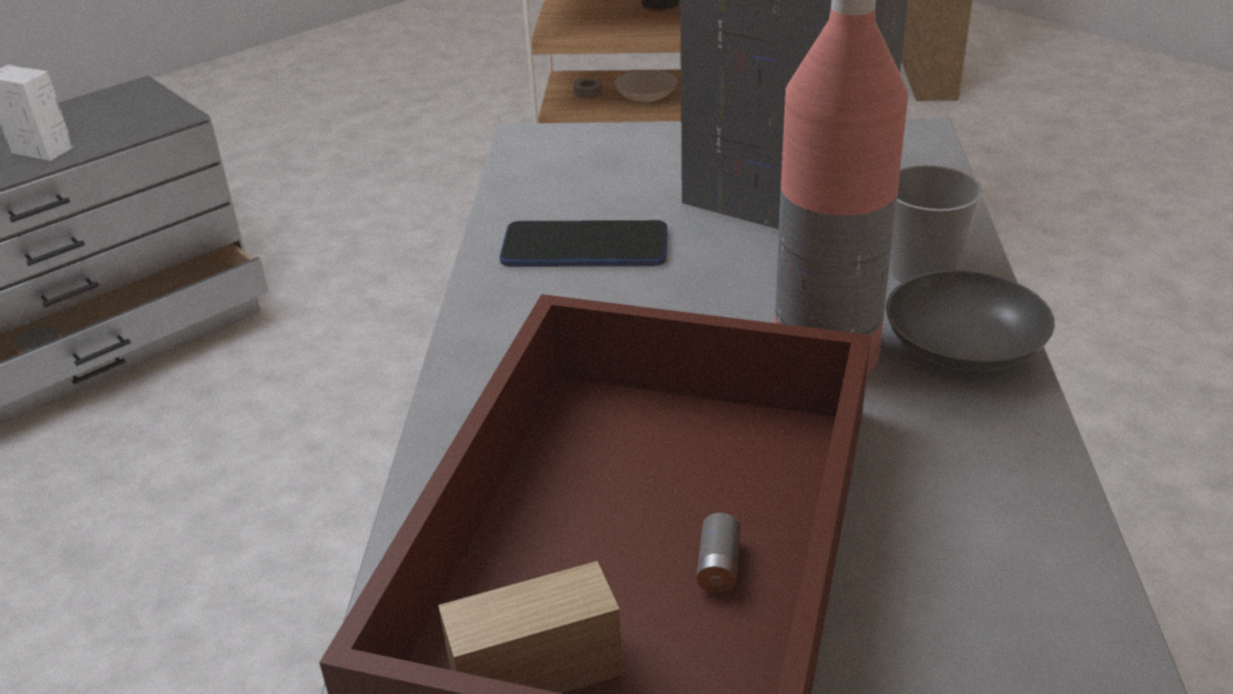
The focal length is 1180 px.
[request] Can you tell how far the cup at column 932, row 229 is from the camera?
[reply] 1.022 m
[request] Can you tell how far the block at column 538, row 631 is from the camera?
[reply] 0.680 m
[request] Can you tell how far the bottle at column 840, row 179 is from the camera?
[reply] 0.854 m
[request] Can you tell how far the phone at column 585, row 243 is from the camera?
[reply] 1.139 m
